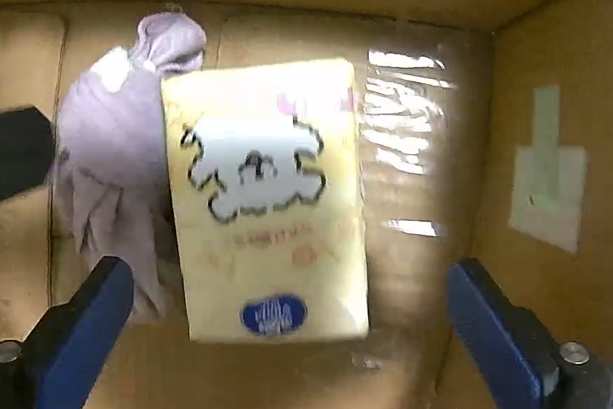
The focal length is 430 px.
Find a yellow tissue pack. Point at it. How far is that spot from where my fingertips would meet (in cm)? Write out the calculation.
Where the fingertips would meet: pixel (291, 261), depth ≈ 12.9 cm
Yellow tissue pack: pixel (262, 144), depth ≈ 12.6 cm
Ahead = object depth - fingertip depth = 12.6 - 12.9 = -0.3 cm
Right of the fingertips ≈ -0.8 cm
Down from the fingertips ≈ -3.6 cm
Distance = sqrt(ahead^2 + right^2 + down^2) = sqrt((-0.3)^2 + (-0.8)^2 + (-3.6)^2) = 3.7 cm
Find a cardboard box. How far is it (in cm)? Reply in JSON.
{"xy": [494, 15], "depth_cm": 14.2}
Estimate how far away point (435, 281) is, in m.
0.170
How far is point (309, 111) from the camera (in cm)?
12.4
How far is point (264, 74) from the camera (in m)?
0.127
